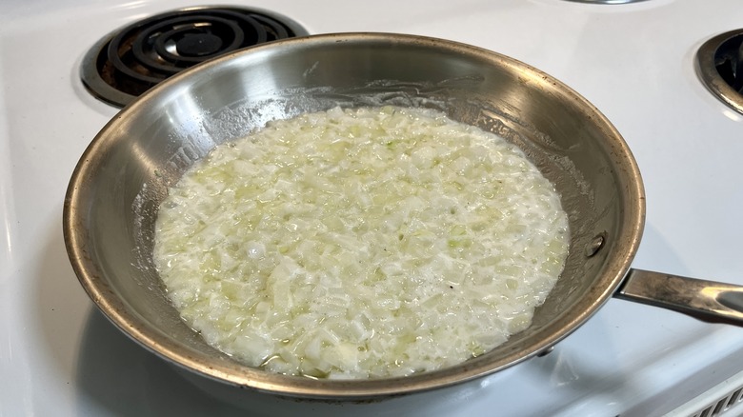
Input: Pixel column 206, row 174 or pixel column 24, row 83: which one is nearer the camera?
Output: pixel column 206, row 174
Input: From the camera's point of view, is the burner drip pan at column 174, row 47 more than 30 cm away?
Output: yes
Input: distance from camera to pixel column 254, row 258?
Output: 42.4 cm
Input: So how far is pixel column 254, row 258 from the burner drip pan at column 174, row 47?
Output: 24.5 cm
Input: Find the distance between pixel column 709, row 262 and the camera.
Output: 42.8 cm
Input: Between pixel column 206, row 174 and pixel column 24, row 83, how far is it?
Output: 17.8 cm
